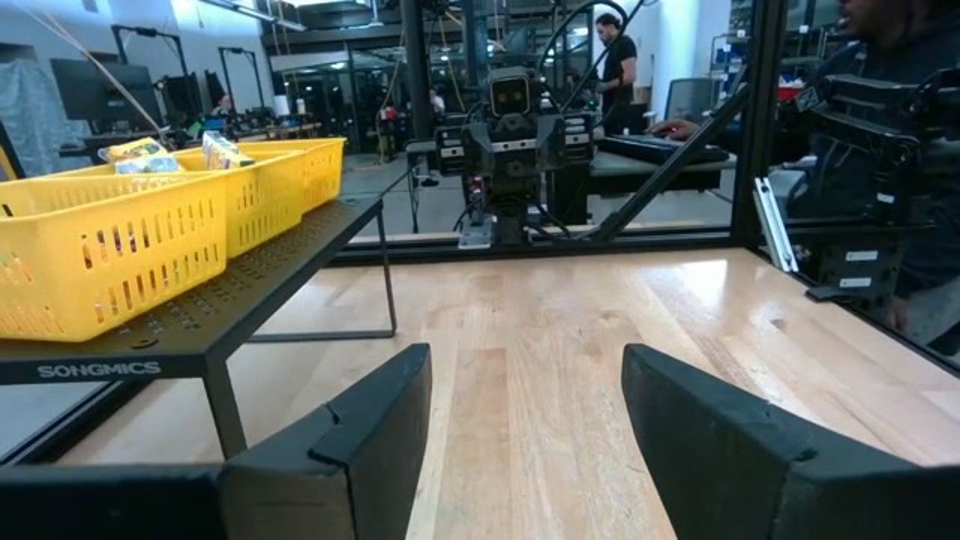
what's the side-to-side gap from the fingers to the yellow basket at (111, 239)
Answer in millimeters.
164 mm to the left
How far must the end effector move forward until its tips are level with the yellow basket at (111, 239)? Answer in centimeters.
9.4 cm
